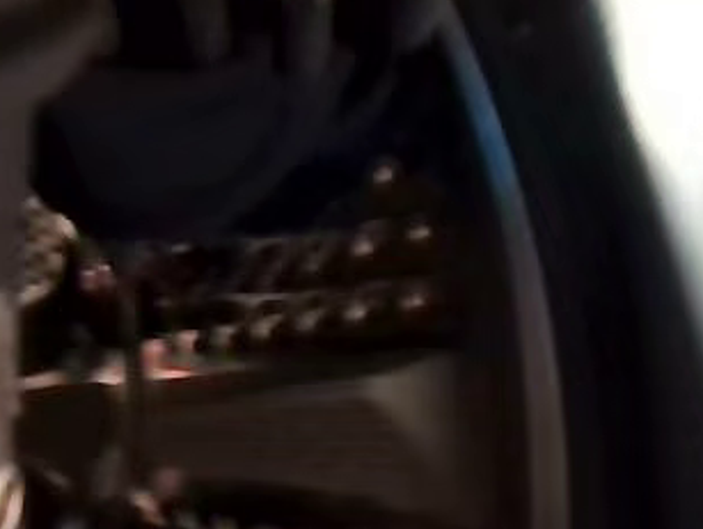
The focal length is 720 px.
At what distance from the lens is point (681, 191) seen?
0.20 metres

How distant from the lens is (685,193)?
0.20m

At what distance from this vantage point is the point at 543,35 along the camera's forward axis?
204 mm

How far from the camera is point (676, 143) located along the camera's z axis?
19.7 centimetres

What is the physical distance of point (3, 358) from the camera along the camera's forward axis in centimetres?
10.0
